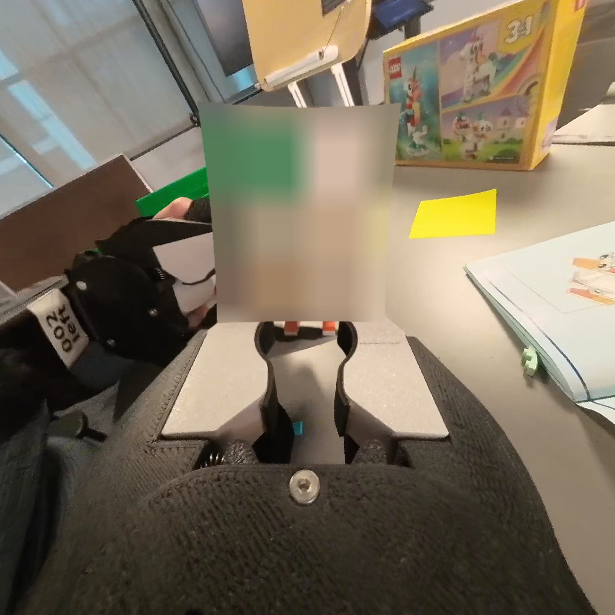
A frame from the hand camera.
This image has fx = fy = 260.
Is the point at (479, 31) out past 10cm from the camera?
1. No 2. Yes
2

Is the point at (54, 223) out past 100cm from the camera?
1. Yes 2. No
1

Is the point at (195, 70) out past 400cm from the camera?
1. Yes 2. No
2

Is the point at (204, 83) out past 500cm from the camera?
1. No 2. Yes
1

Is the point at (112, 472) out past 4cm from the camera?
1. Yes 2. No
1

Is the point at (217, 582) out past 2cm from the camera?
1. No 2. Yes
2

